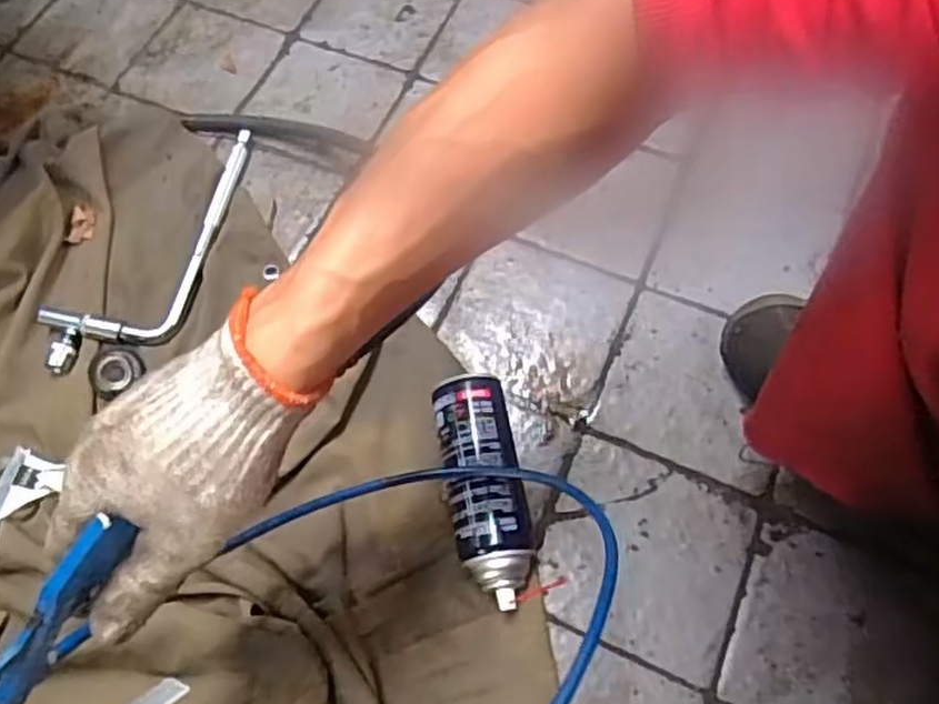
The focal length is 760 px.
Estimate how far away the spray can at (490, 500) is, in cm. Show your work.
Edges: (461, 375), (512, 612)
Actual span ≈ 19.5 cm
Apparent span = √((512 - 461)² + (612 - 375)²) = 242 px
Depth = focal length · actual span / apparent span = 760 · 19.5 / 242 = 61.2 cm
